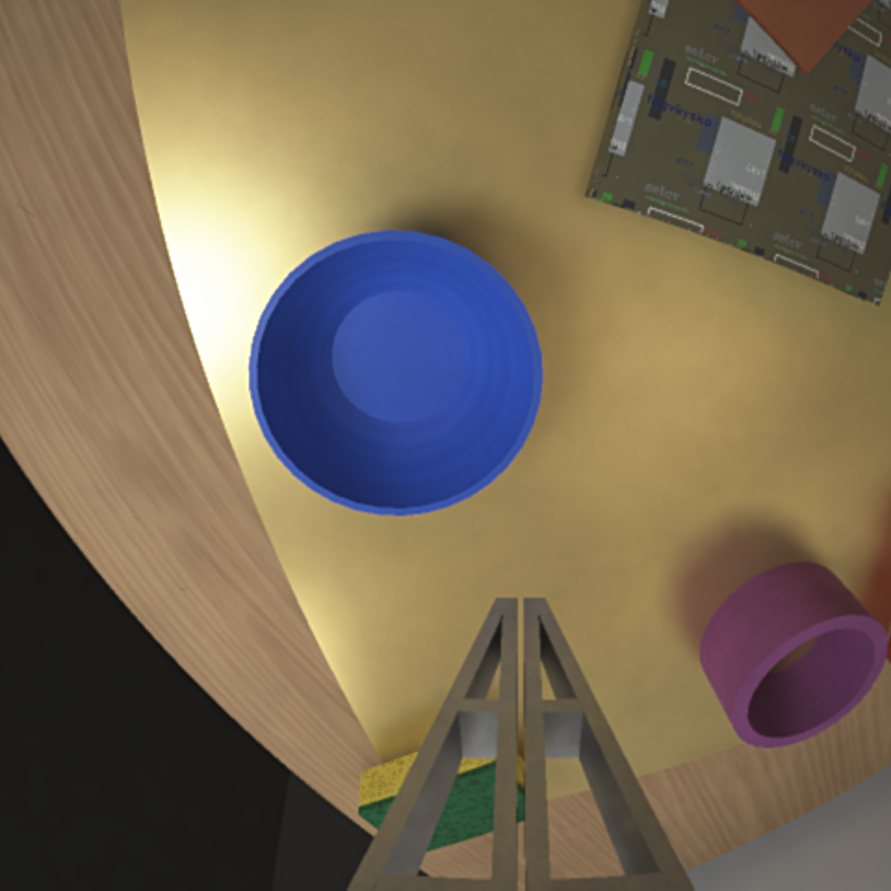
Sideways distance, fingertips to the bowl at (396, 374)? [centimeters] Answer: left 4.7 cm
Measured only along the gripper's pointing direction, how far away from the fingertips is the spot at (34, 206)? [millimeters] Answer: 111 mm
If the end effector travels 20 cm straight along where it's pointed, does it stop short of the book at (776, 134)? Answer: no
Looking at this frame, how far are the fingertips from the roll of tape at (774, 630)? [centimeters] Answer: 20.1 cm
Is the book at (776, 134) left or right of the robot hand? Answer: right
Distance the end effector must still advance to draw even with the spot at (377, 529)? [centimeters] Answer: 13.7 cm
